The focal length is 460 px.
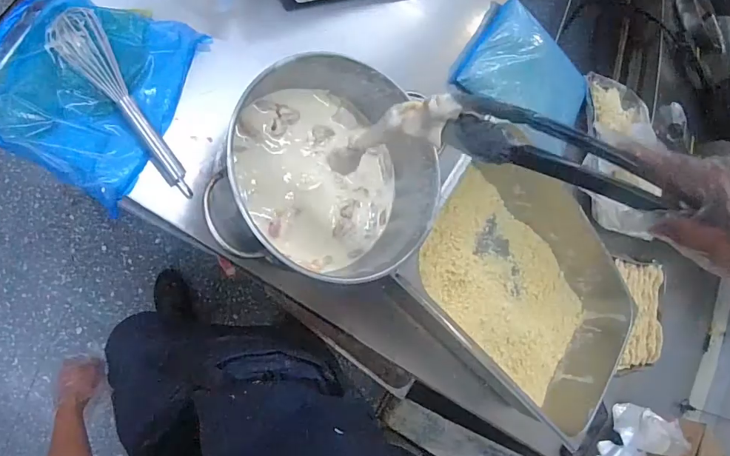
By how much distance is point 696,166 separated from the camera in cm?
23.5

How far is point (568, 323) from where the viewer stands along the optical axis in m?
0.84

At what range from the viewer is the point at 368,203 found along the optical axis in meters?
0.60

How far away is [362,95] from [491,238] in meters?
0.36

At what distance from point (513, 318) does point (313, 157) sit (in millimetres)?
467

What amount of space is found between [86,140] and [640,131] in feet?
3.52

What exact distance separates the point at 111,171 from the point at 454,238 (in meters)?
0.52

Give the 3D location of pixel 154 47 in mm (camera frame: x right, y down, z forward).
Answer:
(-260, -246, 515)

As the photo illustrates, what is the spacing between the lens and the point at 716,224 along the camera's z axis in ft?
0.74

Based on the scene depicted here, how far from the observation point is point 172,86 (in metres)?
0.54

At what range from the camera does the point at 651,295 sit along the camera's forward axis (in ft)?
3.11

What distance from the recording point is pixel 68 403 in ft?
1.55

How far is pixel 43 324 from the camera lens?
3.352ft

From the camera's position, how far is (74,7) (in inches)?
17.87

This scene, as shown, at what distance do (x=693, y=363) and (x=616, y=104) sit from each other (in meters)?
0.95

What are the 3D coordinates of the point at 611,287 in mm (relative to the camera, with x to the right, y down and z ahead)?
(469, 93, 767)

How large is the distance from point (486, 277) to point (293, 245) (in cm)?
36.0

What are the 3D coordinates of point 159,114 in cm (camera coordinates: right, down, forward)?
(-25.3, -15.2, 52.6)
